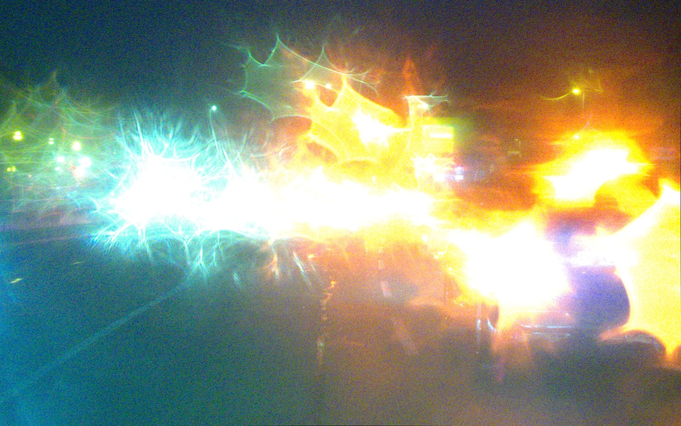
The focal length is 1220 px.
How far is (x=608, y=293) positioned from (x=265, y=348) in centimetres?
351

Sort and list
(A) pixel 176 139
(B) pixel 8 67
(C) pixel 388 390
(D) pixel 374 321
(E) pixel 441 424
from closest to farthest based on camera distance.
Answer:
1. (E) pixel 441 424
2. (C) pixel 388 390
3. (D) pixel 374 321
4. (A) pixel 176 139
5. (B) pixel 8 67

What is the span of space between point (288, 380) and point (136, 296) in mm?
7575

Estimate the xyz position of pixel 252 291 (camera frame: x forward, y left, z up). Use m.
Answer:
(18.25, 1.29, -1.23)

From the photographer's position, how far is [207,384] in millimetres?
9326

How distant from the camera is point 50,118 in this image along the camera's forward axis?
192 feet

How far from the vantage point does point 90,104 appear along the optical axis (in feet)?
193

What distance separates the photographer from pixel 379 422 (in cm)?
793

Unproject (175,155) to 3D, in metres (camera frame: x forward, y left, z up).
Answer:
(52.98, 7.10, 2.30)

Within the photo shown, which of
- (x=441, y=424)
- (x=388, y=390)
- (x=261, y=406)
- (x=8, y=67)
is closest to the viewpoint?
(x=441, y=424)

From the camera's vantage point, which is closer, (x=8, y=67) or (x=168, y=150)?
(x=168, y=150)

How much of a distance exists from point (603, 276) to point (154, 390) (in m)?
3.50

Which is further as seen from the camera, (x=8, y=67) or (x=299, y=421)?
(x=8, y=67)

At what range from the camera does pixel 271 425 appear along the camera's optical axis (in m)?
7.94

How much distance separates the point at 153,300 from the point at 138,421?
858 centimetres

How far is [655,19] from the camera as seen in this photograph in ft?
89.5

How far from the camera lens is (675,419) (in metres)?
8.54

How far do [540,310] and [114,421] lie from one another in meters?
3.28

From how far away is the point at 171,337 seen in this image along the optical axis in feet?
40.3

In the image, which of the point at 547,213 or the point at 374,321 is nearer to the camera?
the point at 547,213

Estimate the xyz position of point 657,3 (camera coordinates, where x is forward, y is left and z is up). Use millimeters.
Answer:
(27149, -7136, 4556)

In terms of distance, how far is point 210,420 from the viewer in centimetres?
798

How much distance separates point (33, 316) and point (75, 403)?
604 cm
